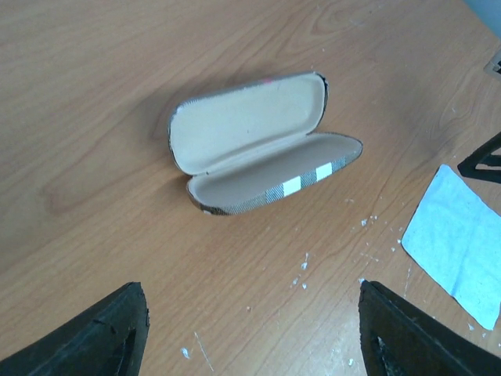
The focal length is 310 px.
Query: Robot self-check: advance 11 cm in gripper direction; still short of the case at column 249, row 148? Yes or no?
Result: yes
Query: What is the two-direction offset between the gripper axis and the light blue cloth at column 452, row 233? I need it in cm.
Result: The in-plane displacement from the gripper axis to the light blue cloth at column 452, row 233 amounts to 22.4 cm to the right and 11.4 cm down.
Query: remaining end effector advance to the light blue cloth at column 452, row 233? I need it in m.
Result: About 0.217 m.
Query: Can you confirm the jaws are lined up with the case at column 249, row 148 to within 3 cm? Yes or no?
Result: yes
